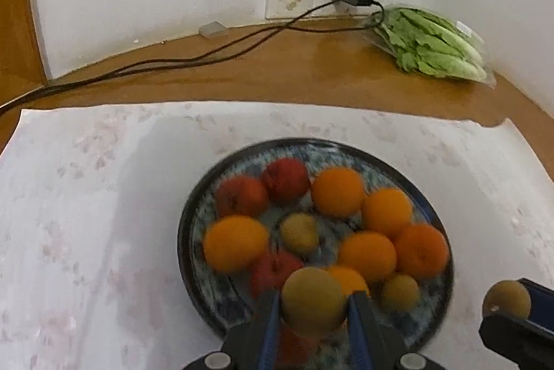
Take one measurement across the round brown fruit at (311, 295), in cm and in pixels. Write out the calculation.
True size ≈ 2.7 cm
Edges: (304, 267), (322, 337)
Size in pixels = √((322 - 304)² + (337 - 267)²) = 72 px
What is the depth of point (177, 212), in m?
0.208
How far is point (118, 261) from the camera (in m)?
0.176
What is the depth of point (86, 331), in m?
0.145
